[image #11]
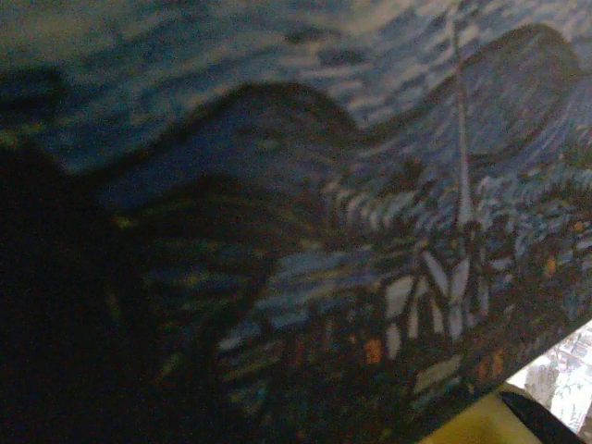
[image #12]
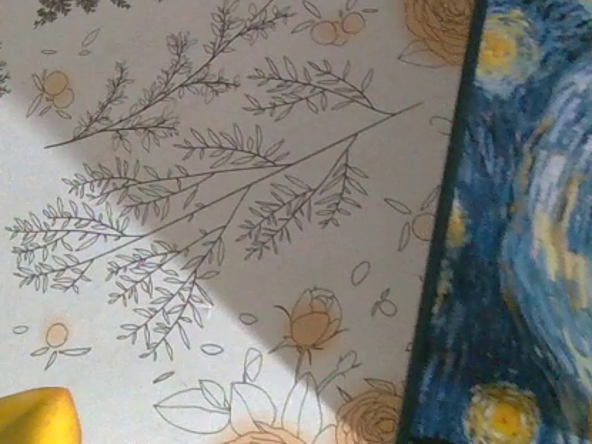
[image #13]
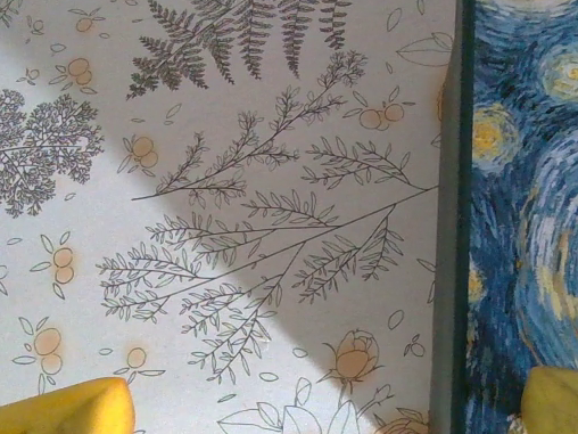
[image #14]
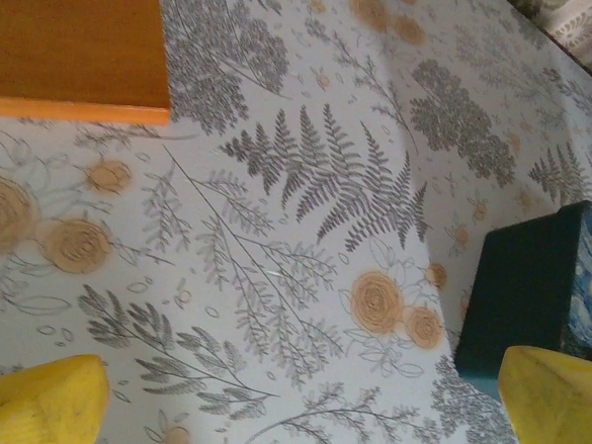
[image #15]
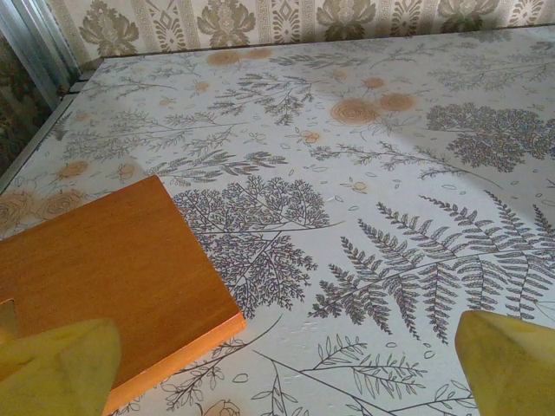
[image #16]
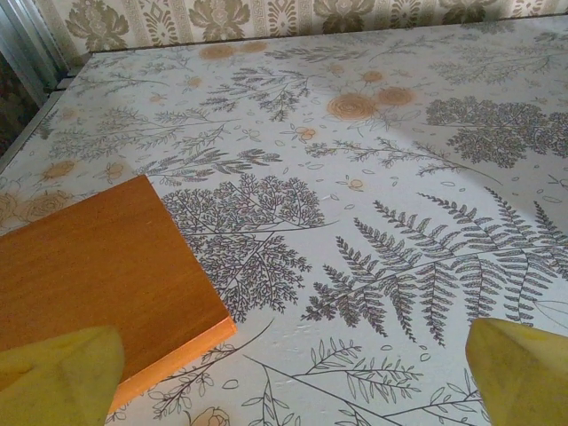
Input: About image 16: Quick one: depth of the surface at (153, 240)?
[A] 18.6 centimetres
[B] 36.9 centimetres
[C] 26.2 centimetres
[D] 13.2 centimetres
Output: A
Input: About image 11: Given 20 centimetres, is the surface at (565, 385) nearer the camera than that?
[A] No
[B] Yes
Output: A
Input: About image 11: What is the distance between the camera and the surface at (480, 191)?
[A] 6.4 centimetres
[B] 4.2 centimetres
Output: A
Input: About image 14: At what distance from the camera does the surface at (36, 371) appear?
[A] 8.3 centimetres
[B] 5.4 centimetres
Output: A
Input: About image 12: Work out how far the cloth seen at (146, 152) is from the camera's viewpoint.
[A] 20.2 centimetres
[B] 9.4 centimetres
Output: A
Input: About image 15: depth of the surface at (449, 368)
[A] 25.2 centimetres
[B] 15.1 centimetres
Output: B
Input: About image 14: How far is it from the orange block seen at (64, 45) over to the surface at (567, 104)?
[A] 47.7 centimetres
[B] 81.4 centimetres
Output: A
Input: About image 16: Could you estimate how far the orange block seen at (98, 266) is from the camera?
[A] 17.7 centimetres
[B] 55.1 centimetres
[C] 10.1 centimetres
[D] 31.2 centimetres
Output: A
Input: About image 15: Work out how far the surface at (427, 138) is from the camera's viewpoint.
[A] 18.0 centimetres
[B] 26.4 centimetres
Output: B
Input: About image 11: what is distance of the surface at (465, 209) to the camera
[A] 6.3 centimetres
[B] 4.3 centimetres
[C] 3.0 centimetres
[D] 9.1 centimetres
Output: A
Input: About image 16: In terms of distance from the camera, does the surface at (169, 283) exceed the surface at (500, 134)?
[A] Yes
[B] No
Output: B
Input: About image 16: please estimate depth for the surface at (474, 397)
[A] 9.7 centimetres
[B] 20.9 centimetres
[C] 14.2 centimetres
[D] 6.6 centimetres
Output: C
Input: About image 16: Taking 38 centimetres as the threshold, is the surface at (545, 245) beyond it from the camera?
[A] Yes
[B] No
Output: B
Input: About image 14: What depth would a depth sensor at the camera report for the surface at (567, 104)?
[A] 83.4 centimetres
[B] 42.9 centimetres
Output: B
